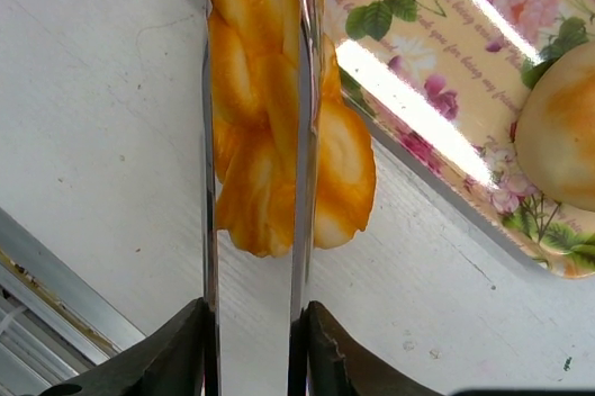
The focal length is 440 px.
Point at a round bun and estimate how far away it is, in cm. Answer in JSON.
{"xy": [576, 123], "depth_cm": 18.0}
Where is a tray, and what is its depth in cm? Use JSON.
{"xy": [441, 61], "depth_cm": 21.6}
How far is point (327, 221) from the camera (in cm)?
17.6
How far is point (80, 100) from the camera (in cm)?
23.6
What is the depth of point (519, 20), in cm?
21.0
